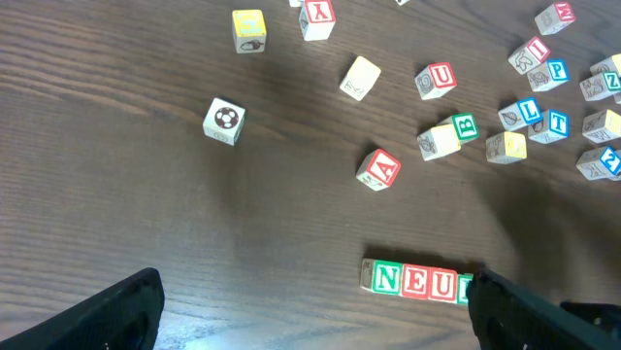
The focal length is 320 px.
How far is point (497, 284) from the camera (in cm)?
8.0
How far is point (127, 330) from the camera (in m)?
0.08
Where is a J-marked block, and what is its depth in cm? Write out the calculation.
Position in the image: (380, 166)
Edge pixels: (368, 186), (389, 155)
Span in pixels = √((389 - 368)² + (186 - 155)²) = 37 px
True span ≈ 4.0 cm
Distance from the camera = focal length · true span / span in pixels = 320 · 4.0 / 37 = 34.6 cm
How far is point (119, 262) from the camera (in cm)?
27.2
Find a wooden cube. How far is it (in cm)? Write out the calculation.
Position in the image: (506, 145)
Edge pixels: (506, 132), (506, 163)
Span in pixels = 163 - 132 = 31 px
True span ≈ 3.8 cm
Distance from the camera = focal length · true span / span in pixels = 320 · 3.8 / 31 = 39.2 cm
